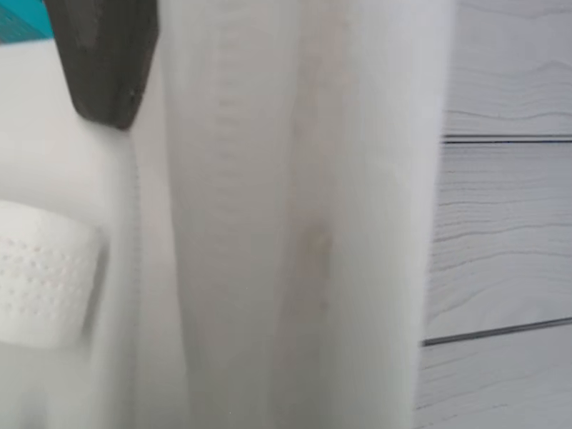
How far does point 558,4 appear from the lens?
482 millimetres

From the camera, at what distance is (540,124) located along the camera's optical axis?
48.9 cm

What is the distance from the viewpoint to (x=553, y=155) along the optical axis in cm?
48.7

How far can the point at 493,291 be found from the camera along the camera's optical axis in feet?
1.658

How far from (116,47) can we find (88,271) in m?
0.044

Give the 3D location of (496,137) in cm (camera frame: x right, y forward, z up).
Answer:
(18.0, 50.3, 6.8)

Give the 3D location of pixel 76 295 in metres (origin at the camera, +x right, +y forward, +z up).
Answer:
(-0.044, 0.094, -0.016)

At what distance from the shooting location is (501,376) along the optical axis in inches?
19.78

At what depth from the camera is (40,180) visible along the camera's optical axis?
0.342 ft

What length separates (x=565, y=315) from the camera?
0.487 m

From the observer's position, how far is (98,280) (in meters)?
0.101

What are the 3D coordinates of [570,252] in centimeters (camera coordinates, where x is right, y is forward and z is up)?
(22.4, 48.4, -2.7)

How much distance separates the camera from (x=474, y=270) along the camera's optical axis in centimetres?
51.1
